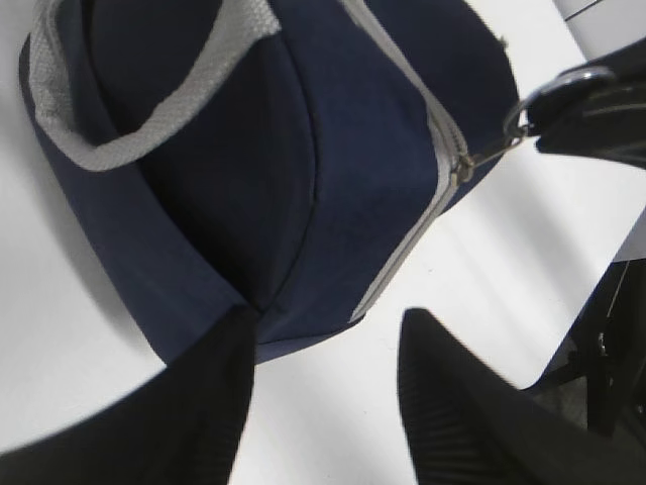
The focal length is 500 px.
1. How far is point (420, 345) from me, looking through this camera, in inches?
The camera is 4in from point (420, 345).
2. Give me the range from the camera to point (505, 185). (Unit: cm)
It's roughly 50cm from the lens.
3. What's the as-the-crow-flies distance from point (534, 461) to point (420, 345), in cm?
Roughly 4cm.
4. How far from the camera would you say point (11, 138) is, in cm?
Depth: 30cm.
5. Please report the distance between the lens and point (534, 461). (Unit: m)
0.06m or so.
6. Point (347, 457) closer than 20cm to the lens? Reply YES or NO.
NO.
